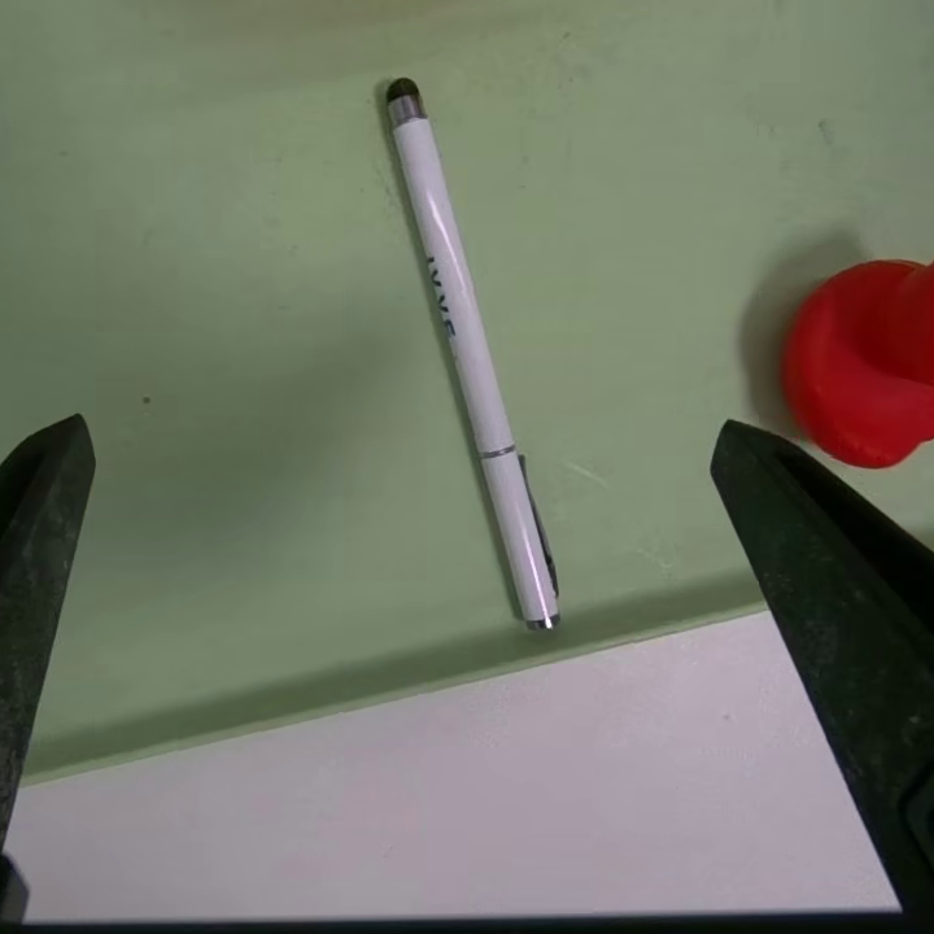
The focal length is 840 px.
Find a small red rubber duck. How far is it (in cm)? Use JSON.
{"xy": [906, 326], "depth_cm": 18.2}
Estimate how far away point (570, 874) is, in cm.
22.9
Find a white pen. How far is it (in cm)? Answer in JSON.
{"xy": [415, 140], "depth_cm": 19.9}
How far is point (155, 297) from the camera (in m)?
0.207
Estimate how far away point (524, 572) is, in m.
0.211
